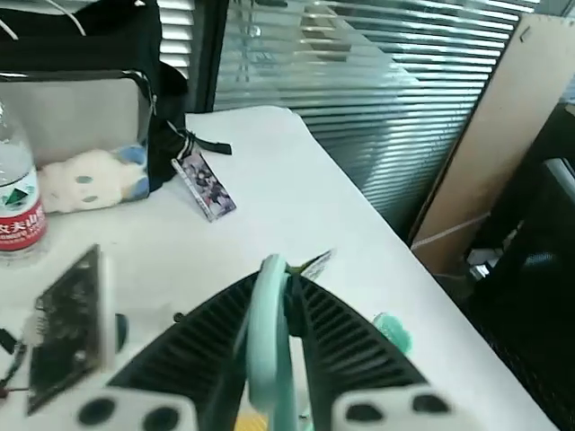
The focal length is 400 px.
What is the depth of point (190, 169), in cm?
55.6
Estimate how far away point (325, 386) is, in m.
0.085
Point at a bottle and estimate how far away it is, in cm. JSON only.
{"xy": [13, 206], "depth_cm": 37.8}
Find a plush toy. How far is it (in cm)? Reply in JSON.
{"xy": [85, 184], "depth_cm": 47.4}
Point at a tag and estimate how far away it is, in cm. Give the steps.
Pixel: (207, 189)
Opposite edges: (184, 155), (224, 215)
Span in pixels = √((224 - 184)² + (215 - 155)²) = 72 px
True span ≈ 9.9 cm
Distance = focal length · true span / span in pixels = 400 · 9.9 / 72 = 55.0 cm
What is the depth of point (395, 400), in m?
0.077
